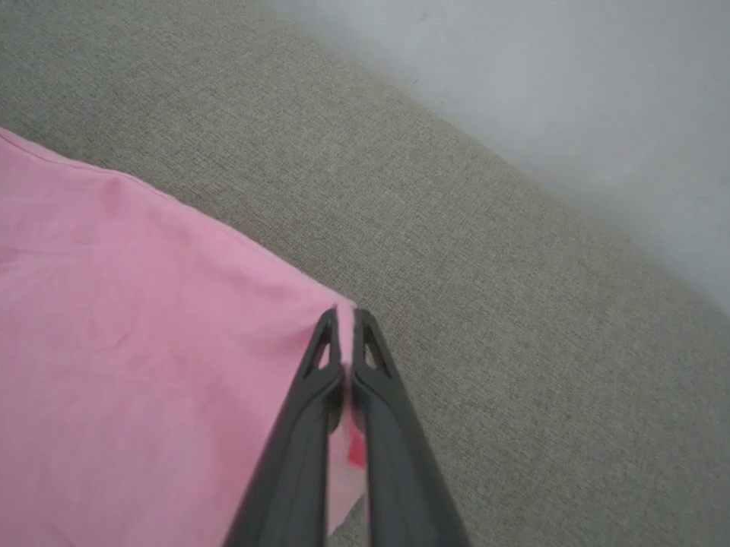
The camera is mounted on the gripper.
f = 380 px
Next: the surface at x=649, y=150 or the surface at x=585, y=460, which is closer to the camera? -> the surface at x=585, y=460
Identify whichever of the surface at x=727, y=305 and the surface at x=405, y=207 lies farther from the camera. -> the surface at x=727, y=305
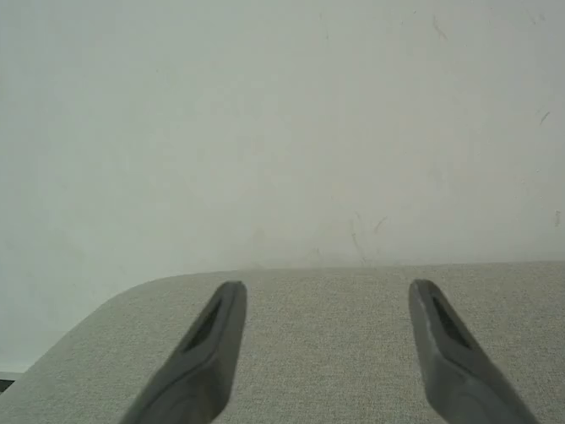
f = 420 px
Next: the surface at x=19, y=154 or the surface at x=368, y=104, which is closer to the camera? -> the surface at x=368, y=104
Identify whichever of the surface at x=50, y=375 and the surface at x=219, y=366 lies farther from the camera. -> the surface at x=50, y=375
